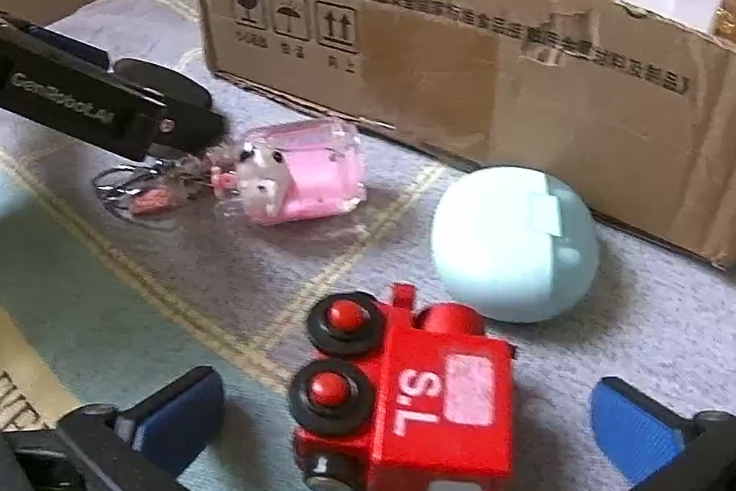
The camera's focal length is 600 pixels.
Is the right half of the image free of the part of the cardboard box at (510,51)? No
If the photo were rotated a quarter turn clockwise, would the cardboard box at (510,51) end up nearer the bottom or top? Bottom
